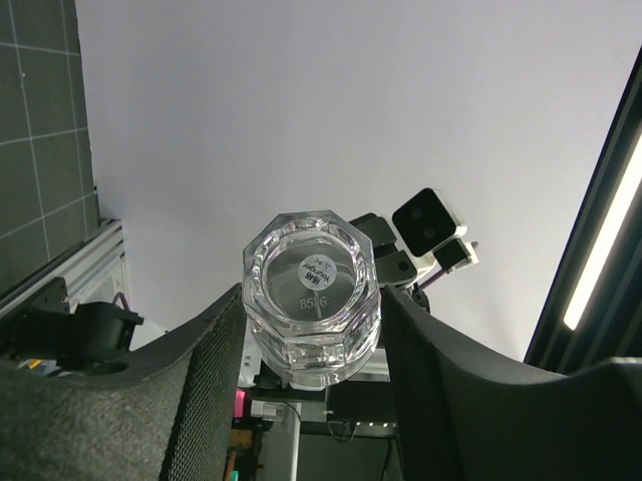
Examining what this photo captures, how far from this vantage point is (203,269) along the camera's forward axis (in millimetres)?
829

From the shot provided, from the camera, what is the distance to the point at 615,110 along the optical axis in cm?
70.3

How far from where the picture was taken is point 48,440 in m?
0.040

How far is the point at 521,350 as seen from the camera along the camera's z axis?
3.066ft

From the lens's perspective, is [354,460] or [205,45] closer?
[205,45]

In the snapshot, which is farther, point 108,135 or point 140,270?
point 140,270

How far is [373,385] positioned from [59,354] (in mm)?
741

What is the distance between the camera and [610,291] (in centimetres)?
218.6

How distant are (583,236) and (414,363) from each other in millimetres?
2764

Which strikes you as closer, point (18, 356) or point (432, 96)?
point (18, 356)

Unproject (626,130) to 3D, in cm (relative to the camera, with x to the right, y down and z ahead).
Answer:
(166.1, -61.1, 212.5)

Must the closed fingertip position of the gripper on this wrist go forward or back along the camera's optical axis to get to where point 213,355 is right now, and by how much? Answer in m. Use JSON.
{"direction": "back", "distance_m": 0.057}

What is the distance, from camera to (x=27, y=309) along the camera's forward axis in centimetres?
51.5

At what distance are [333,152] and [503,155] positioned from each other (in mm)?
318

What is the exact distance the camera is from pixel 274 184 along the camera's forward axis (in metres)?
0.753

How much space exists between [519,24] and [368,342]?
701mm

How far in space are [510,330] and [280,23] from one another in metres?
0.801

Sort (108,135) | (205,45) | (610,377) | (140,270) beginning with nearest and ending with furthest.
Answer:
(610,377) < (205,45) < (108,135) < (140,270)

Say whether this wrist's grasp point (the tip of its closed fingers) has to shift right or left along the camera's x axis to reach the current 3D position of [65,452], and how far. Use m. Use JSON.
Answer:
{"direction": "left", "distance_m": 0.025}

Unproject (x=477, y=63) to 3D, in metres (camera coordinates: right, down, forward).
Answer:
(0.266, -0.305, 0.665)

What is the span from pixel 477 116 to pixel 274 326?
0.689 meters

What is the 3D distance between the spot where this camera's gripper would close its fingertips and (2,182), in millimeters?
502

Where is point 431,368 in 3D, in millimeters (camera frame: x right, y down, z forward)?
(22, 25, 78)

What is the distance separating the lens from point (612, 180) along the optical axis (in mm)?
2240

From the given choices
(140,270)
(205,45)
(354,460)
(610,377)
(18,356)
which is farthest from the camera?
(354,460)

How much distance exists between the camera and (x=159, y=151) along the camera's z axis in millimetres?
721

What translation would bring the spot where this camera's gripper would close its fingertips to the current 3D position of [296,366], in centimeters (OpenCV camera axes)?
(-0.7, 3.0, 0.6)
